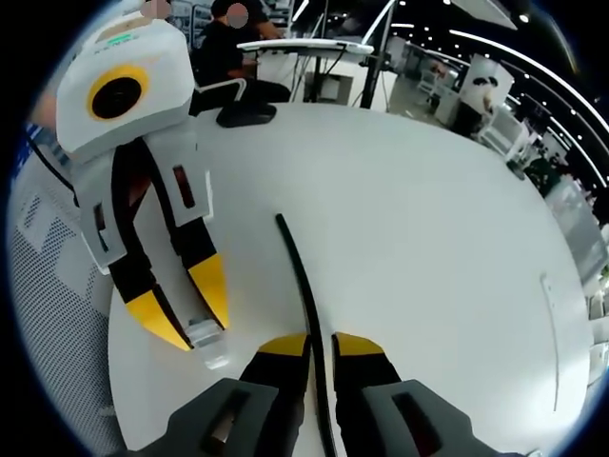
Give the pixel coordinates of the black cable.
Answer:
(303,286)

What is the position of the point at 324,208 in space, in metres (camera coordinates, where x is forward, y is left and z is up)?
(0.186, -0.009, 0.026)

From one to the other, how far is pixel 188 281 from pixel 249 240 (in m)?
0.06

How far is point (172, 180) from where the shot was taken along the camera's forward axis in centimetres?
8.8

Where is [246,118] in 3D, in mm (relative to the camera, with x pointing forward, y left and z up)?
(260, 104, 182)

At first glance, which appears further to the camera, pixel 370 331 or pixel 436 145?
pixel 436 145

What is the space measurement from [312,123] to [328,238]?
22.7 cm

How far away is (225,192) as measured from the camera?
18.5 centimetres

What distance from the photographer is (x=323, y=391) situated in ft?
0.32

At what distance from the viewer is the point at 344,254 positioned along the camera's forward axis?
0.16m

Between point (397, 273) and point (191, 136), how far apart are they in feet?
0.58

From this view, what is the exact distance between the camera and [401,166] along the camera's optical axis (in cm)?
25.1

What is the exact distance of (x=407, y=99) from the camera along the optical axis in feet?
10.27

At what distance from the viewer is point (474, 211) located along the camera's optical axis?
222 millimetres

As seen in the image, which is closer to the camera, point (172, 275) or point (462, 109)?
point (172, 275)

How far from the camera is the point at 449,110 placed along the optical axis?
242.0 centimetres

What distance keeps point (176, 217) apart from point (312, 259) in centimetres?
10.1

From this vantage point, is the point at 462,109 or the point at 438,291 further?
the point at 462,109
